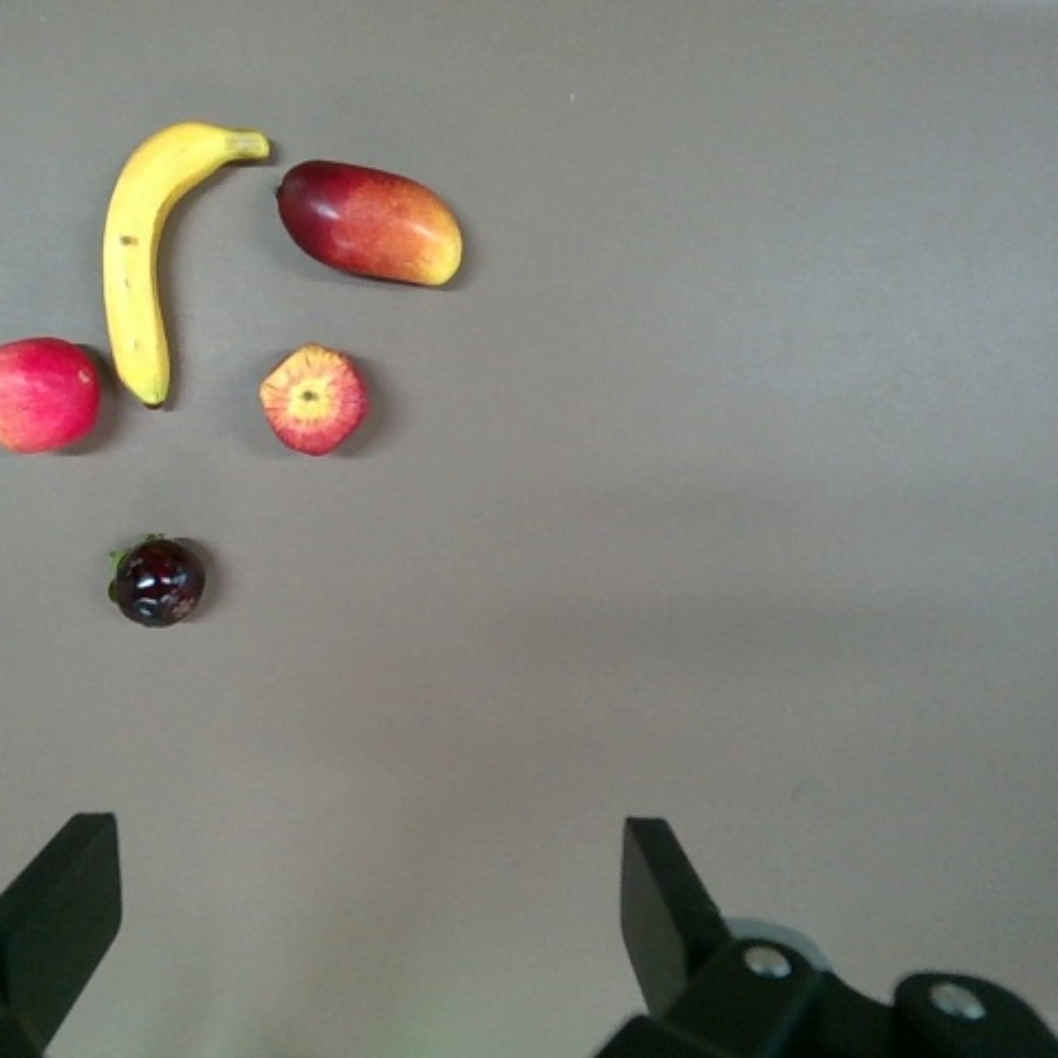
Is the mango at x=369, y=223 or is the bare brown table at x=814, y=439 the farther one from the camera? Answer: The bare brown table, it's more distant.
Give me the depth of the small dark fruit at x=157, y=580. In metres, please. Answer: Depth: 0.570 metres.
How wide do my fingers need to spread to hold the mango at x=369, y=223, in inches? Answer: Around 2.6 inches across.
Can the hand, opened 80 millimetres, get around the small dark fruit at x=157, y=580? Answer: Yes
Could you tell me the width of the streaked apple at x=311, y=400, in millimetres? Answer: About 67 millimetres across.
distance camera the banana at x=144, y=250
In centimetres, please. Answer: The depth is 54.6 centimetres.
